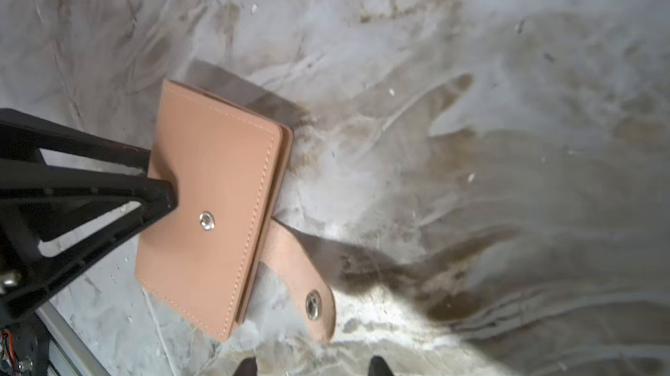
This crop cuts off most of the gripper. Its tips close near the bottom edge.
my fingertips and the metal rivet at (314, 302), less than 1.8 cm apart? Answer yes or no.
no
